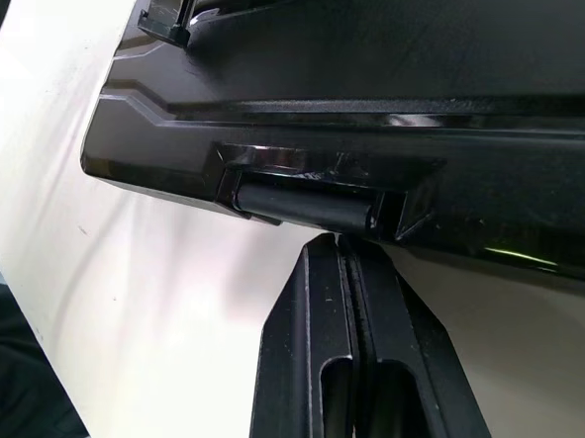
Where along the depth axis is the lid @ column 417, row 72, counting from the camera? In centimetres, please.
Approximately 7.4 cm.

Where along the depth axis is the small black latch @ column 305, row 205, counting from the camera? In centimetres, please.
Approximately 8.0 cm.

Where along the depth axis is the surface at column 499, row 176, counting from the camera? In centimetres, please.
Approximately 6.2 cm.

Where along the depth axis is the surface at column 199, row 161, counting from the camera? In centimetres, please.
Approximately 9.6 cm.

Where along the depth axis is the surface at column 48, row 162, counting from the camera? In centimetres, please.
Approximately 23.2 cm.

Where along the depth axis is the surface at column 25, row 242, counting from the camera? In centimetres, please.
Approximately 22.3 cm.

